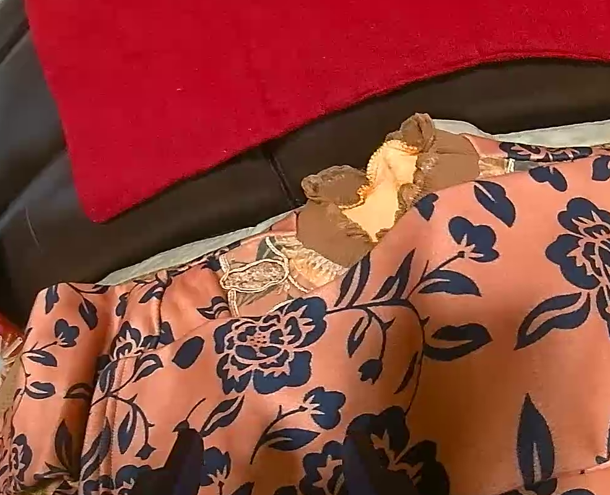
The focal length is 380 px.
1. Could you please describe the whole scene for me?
A salmon-coloured fabric with a dark floral print fills the lower part of the view, with a brown and cream piece with ruffled edges showing at its upper edge. Behind it, a plain red cloth lies across a shiny black surface that looks like leather. Blurry dark shapes at the bottom edge appear to be the gripper's tips.
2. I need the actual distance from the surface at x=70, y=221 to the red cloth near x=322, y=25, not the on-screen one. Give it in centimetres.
34.7
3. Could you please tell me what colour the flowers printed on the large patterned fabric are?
The printed flowers are dark navy blue.
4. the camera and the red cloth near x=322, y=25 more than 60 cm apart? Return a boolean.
false
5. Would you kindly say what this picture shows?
The picture shows several pieces of fabric, including a floral-patterned one and a plain one, lying on a dark, smooth surface.
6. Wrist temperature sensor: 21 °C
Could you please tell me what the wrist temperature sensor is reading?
21 °C
